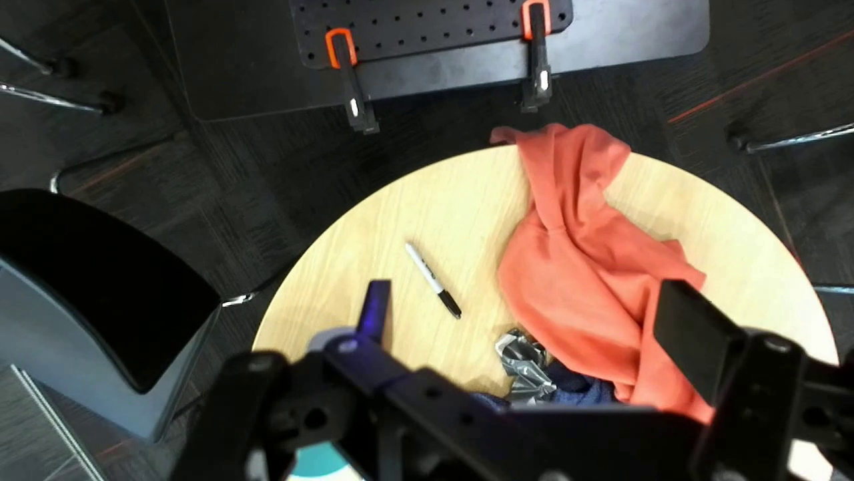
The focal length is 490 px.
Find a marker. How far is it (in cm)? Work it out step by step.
Pixel: (440, 291)
Endpoints: (405, 244), (460, 317)
Apparent size = √((460 − 405)² + (317 − 244)²) = 91 px
True size ≈ 13.6 cm
Distance from the camera = focal length × true size ÷ apparent size = 490 × 13.6 ÷ 91 = 73.2 cm
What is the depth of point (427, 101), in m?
1.36
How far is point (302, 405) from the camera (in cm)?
11.1
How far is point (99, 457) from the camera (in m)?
1.50
